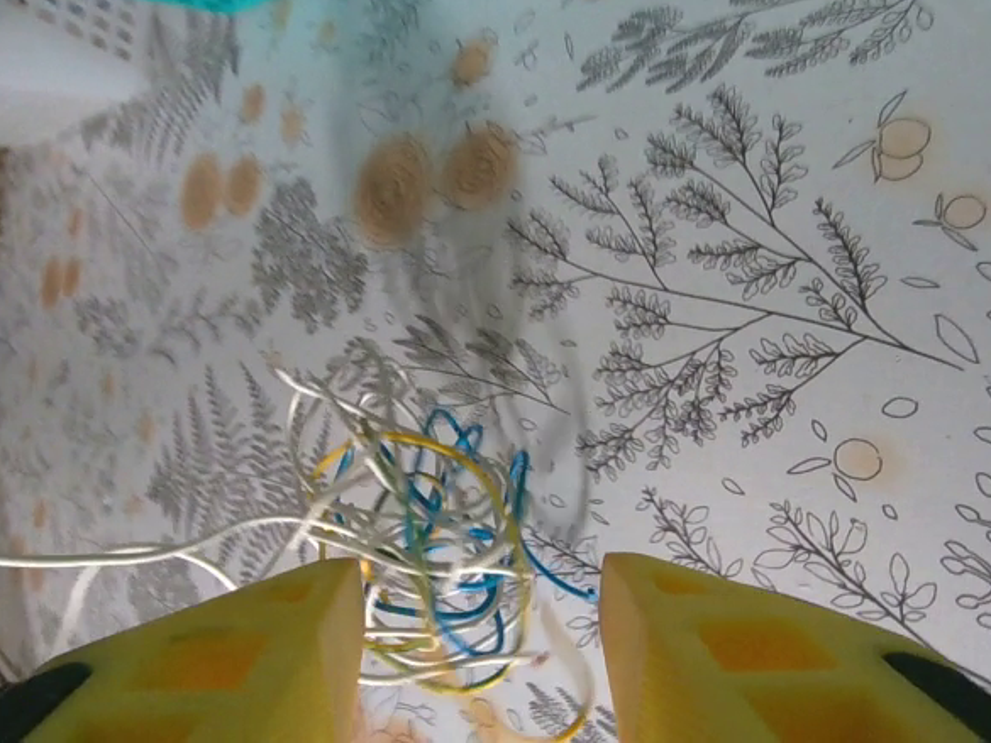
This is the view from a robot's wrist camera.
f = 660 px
how far left or right do the fingers have to go to be in line with the white basket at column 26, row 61
Use centimeters. Left 22.1 centimetres.
How far ahead along the tool axis is the white basket from the TCP (centimeters)? About 28.3 centimetres.
